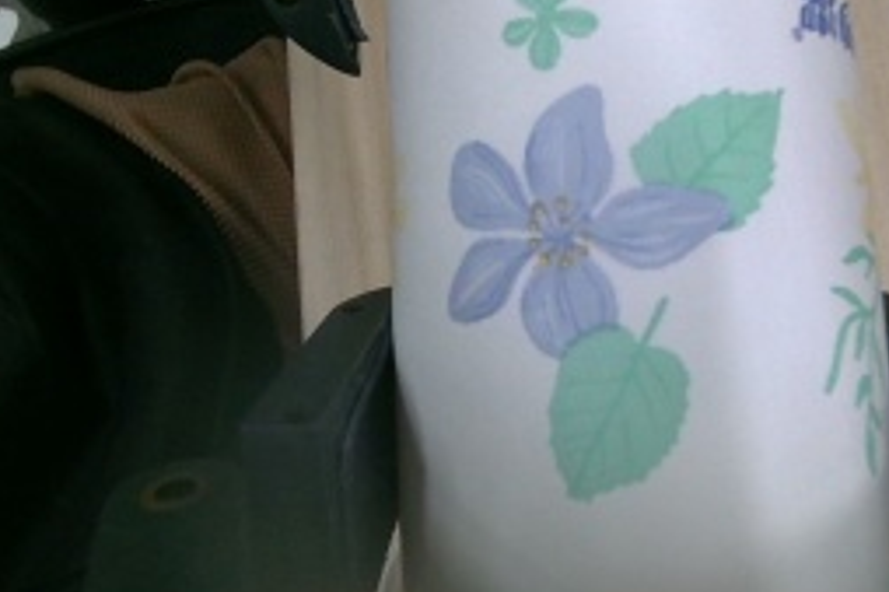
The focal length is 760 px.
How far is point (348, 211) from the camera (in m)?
0.180
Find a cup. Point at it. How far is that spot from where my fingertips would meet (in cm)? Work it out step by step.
Where the fingertips would meet: at (622, 337), depth ≈ 11.2 cm
Cup: at (645, 310), depth ≈ 5.6 cm
Forward = object depth - fingertip depth = 5.6 - 11.2 = -5.6 cm
Right of the fingertips ≈ -0.3 cm
Down from the fingertips ≈ -0.5 cm
Straight-line distance = √(forward² + right² + down²) = √((-5.6)² + (-0.3)² + (-0.5)²) = 5.6 cm
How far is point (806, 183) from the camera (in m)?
0.059
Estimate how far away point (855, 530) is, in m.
0.061
